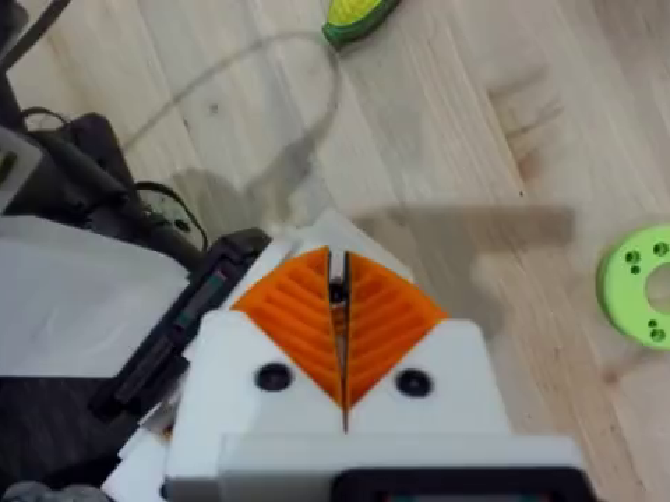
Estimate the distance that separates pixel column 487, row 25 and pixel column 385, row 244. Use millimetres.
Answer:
182 mm
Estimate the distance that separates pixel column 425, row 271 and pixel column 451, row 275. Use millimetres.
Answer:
21 mm
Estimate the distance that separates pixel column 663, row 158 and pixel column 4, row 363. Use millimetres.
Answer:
418 mm
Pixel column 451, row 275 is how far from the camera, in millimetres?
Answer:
396 mm
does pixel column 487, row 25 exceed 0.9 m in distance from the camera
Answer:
no
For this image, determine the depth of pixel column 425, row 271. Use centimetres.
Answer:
39.8 cm
